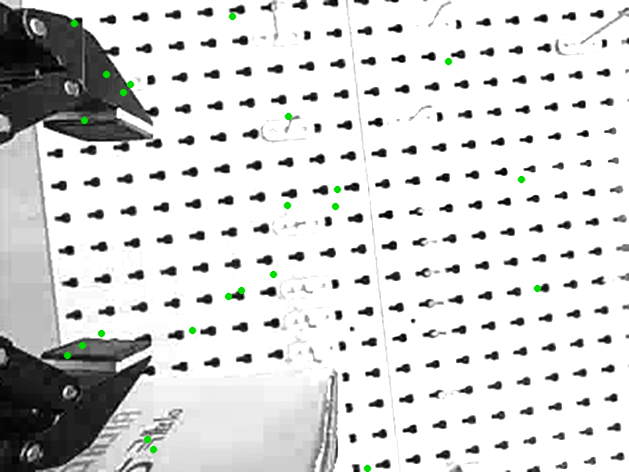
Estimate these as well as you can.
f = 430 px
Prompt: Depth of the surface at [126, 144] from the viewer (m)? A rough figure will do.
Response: 0.66

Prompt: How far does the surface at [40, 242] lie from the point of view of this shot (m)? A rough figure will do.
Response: 0.65

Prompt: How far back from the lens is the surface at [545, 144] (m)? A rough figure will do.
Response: 0.67

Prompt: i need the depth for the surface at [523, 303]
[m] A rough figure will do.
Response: 0.67

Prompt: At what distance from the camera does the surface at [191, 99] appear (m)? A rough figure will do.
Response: 0.66

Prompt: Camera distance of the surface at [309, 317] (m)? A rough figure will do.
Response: 0.66

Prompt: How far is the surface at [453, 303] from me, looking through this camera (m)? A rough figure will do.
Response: 0.67

